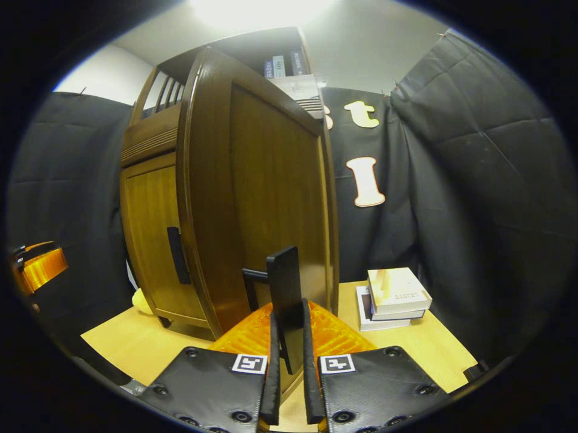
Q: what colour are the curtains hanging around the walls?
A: the curtains are black or very dark grey.
Q: Is the point at (153,150) out past 630mm from the camera? Answer yes or no.
A: No
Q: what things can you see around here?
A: a wooden cabinet, books, a table, dark curtains and letter cutouts
Q: How far do you reckon the table at (423,343) is from the point at (187,173)? Tell me briefly.
A: My estimate is 654mm.
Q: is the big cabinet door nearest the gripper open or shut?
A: open
Q: In this picture, how far from the camera is the point at (445,222)? Tell me briefly.
A: I'd estimate 693mm.
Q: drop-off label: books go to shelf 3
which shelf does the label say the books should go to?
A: shelf 3
Q: Can you tell me which is farther away, the table at (423,343) or the point at (230,95)? Tell me briefly.
A: The table at (423,343) is the more distant one.
